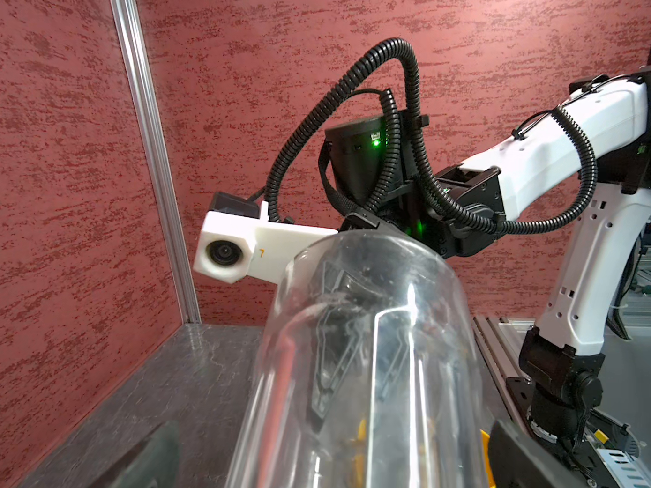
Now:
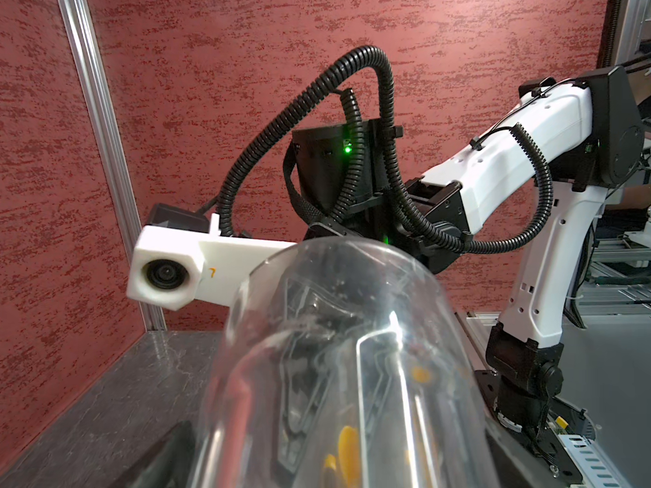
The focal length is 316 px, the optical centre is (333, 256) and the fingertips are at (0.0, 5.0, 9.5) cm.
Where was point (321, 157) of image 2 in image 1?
[353, 152]
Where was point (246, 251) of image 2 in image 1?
[291, 235]
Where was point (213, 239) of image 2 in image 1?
[263, 224]
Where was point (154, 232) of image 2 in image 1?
[216, 217]
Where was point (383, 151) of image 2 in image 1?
[410, 140]
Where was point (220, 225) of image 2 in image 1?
[268, 211]
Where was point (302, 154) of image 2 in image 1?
[335, 151]
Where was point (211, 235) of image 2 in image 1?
[261, 221]
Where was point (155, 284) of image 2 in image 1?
[215, 260]
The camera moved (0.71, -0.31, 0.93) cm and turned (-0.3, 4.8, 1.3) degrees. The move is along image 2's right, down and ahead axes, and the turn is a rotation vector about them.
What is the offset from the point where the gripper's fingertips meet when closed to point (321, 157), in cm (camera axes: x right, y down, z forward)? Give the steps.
In image 1: (353, 152)
Lens distortion: small
Corrected for the turn = (353, 152) rotated by (0.3, -4.8, -1.3) degrees = (324, 150)
Shift in y = 150 - 157 = -7 px, too small to triangulate
Depth by eye ≈ 21.2 cm
Right of the camera ≈ -0.8 cm
Down from the camera ≈ -6.2 cm
Offset = (right, down, depth) - fingertips = (-0.8, -6.2, 21.2) - (0.0, 5.0, 9.5) = (-0.8, -11.2, 11.7) cm
If I closed now, would that point be between the fingertips? no
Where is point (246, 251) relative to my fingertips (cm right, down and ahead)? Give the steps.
In image 1: (291, 235)
Lens distortion: small
Corrected for the turn = (291, 235) rotated by (0.3, -4.8, -1.3) degrees = (263, 234)
Shift in x = 263 - 246 = 17 px
Pixels from centre = 263 - 333 = -70 px
Depth = (focal length × move right - pixels from centre × move ahead) / shift = (316 × 0.71 - (-70) × 0.93) / 17 = (224.36 - (-65.1)) / 17 = 289.46 / 17 = 17.0 cm
Right of the camera = (x - centre x) × depth / focal length = (246 - 333) × 17.0 / 316 = -4.7 cm
Down from the camera = (y - centre y) × depth / focal length = (251 - 256) × 17.0 / 316 = -0.3 cm
Offset = (right, down, depth) - fingertips = (-4.7, -0.3, 17.0) - (0.0, 5.0, 9.5) = (-4.7, -5.3, 7.5) cm
If I closed now, would that point be between the fingertips? no
